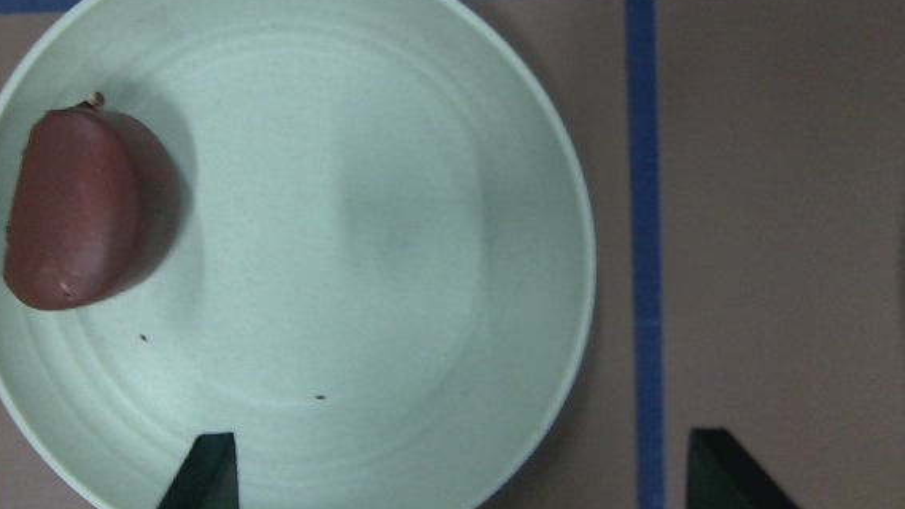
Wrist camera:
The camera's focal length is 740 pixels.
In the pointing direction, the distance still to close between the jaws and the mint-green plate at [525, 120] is 7.8 cm.
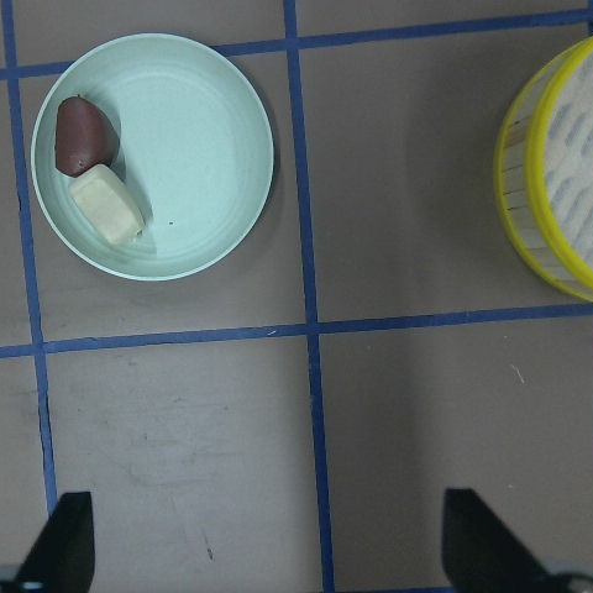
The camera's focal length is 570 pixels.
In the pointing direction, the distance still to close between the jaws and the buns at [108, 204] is 30.3 cm.
